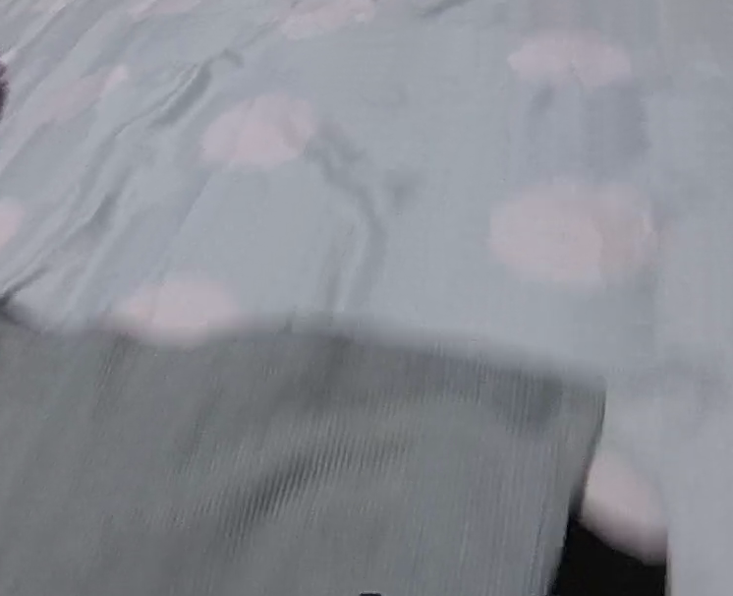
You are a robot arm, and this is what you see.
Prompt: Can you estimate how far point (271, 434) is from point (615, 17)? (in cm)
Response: 36.6

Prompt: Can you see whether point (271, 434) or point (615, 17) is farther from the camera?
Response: point (615, 17)

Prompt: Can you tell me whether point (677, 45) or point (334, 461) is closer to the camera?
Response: point (334, 461)

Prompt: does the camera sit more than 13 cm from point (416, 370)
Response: Yes.

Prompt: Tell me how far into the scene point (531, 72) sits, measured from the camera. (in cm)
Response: 41.2

